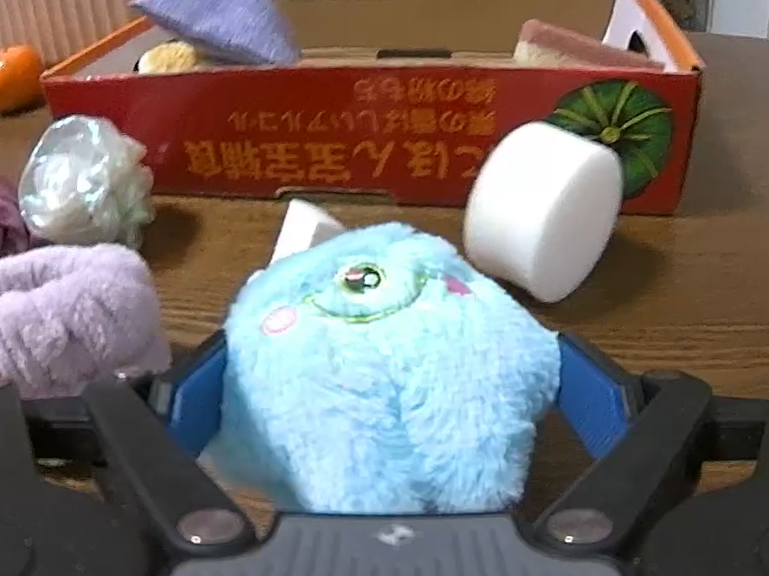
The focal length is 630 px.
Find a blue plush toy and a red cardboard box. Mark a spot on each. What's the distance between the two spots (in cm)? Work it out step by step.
Blue plush toy: at (387, 370), depth: about 12.3 cm
Red cardboard box: at (380, 135), depth: about 27.6 cm
Offset across the image: about 6.2 cm
Depth offset = 27.6 - 12.3 = 15.3 cm
Total distance = sqrt(offset across the image^2 + depth offset^2) = sqrt(6.2^2 + 15.3^2) = 16.5 cm
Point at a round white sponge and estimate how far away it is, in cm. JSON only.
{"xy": [544, 210], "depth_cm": 19.9}
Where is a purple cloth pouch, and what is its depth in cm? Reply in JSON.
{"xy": [226, 25], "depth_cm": 31.9}
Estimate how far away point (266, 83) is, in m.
0.272
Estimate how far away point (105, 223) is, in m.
0.252
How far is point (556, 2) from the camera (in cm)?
44.5
